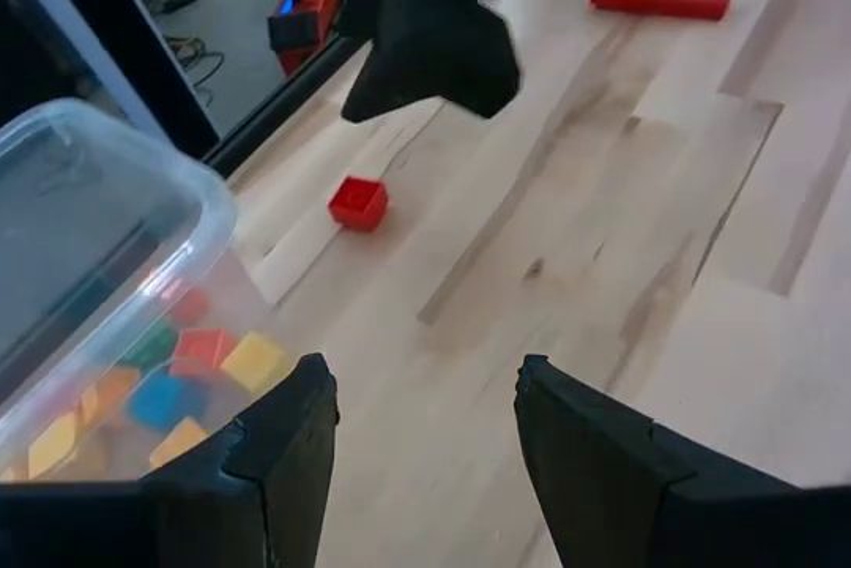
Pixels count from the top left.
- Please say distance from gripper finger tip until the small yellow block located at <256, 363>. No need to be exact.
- Approximately 21 centimeters.
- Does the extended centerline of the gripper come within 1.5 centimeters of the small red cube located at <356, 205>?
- no
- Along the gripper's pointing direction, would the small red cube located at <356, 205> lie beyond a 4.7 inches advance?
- yes
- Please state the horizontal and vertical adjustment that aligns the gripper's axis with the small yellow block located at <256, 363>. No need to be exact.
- 8 centimeters to the left, 9 centimeters down.
